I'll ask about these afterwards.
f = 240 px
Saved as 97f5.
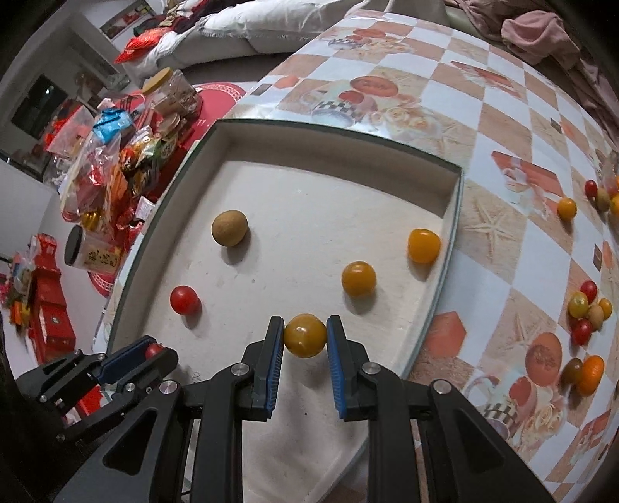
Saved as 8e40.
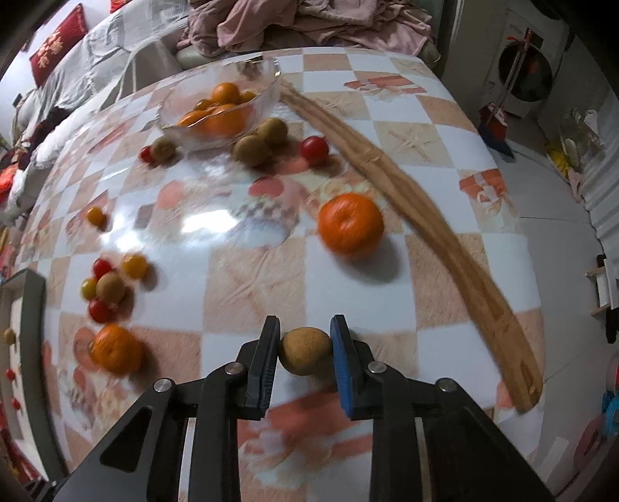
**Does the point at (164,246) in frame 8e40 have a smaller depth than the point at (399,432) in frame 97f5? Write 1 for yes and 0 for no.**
0

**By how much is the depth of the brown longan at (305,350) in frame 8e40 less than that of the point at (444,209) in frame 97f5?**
4.6 centimetres

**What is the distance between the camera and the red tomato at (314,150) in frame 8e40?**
16.1 centimetres

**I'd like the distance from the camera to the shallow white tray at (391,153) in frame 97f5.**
14.3 centimetres

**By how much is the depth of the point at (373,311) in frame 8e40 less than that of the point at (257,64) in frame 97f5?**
98.6 centimetres

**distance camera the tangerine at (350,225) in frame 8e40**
12.2 centimetres

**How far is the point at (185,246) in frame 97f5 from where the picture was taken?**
19.3 centimetres

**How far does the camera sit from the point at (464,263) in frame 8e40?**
12.7 centimetres

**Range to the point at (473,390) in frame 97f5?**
11.5 centimetres

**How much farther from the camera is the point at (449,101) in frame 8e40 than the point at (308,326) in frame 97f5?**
9.0 centimetres

